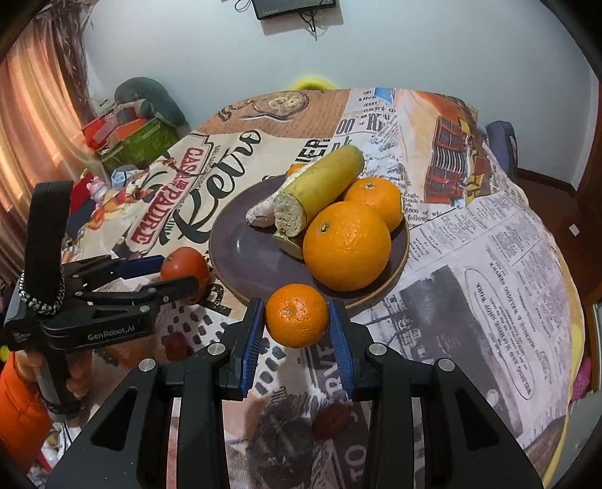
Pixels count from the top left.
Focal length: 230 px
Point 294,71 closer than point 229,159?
No.
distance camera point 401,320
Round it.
0.16 m.
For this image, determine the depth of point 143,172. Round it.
0.35 m.
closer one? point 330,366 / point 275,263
Point 330,366.
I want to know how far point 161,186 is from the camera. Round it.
0.37 m.
